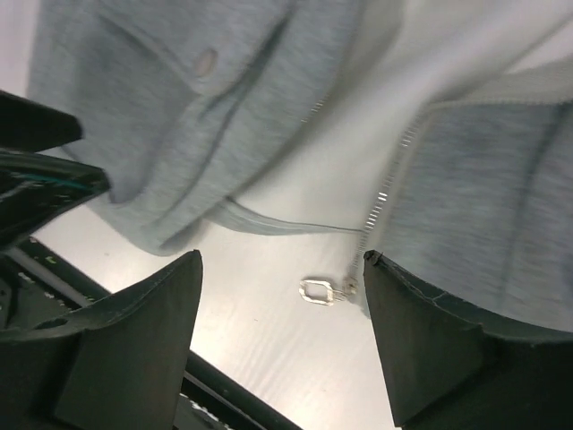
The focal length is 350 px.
Report the depth value at the snap-flap pocket at 209,40.
Answer: 7.3 in
How much do the fingers need to go left or right to get in line with the snap-flap pocket at 209,40?
Answer: left 1.5 in
